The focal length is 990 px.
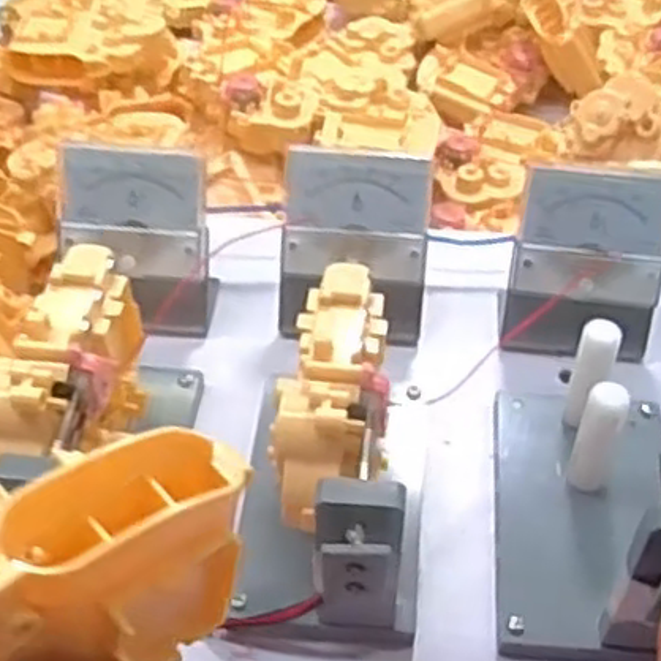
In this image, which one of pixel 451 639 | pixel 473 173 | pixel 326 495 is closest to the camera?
pixel 326 495

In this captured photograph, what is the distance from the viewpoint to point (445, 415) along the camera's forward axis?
425 millimetres

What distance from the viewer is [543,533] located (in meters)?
0.371

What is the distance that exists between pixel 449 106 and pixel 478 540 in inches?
14.78

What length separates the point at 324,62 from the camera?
699mm

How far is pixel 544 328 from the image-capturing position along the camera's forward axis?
447 millimetres

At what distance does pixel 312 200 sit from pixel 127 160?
3.14 inches

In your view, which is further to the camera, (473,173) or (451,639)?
(473,173)

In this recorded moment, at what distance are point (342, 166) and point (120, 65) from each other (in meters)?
0.275

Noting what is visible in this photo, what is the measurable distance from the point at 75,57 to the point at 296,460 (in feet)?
1.374

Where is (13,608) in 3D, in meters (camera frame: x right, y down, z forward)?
(-0.061, 0.054, 0.188)

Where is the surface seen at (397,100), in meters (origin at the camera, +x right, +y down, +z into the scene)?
(0.041, -0.136, 0.609)

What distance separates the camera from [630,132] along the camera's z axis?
593mm

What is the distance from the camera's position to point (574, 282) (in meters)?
0.428

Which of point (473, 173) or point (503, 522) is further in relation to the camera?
point (473, 173)

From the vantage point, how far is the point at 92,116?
62.5 cm

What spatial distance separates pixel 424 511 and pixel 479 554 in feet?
0.097

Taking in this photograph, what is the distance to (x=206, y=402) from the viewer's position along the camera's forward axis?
429 mm

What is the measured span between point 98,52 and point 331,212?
0.928 feet

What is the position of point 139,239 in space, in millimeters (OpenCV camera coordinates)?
(-83, -39, 442)

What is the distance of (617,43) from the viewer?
0.724 m

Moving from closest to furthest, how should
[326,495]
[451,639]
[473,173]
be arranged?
[326,495] < [451,639] < [473,173]
